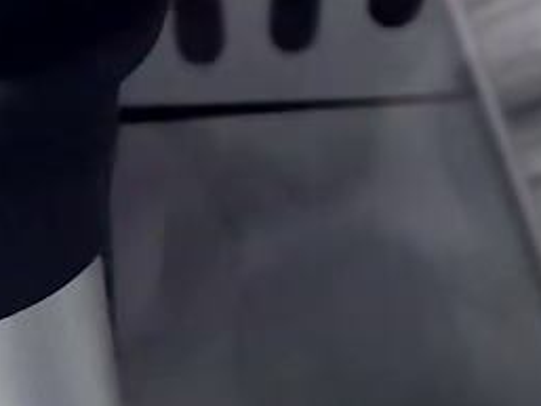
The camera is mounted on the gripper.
Q: How far away does the surface at (1, 278) sit from the point where this was shot?
a) 0.035 meters b) 0.069 meters
A: b
Q: How far away does the surface at (64, 184) sit from the point where this was shot?
a) 0.175 meters b) 0.109 meters c) 0.068 meters d) 0.043 meters
A: c
Q: How far away does the surface at (9, 371) sit from the point where this was shot?
a) 0.121 meters b) 0.075 meters
A: b
